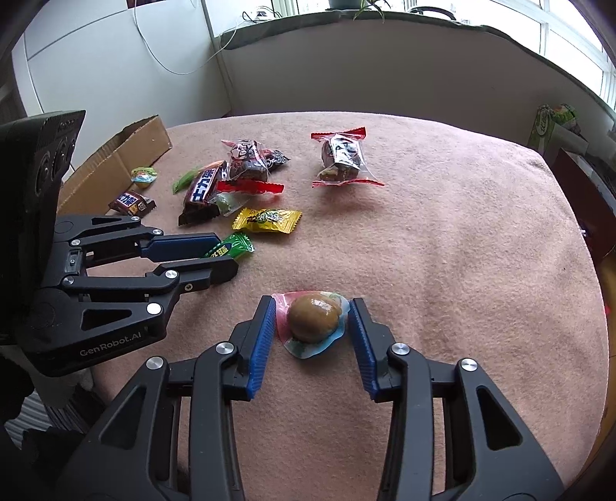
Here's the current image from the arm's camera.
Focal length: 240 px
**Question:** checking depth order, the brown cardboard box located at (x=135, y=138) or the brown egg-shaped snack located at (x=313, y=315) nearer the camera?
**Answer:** the brown egg-shaped snack

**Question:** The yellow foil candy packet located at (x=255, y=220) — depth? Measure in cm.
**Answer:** About 17 cm from the camera.

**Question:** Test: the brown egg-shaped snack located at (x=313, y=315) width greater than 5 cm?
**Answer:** no

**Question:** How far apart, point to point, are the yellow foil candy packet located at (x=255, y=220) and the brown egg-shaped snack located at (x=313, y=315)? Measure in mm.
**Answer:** Straight line: 88 mm.

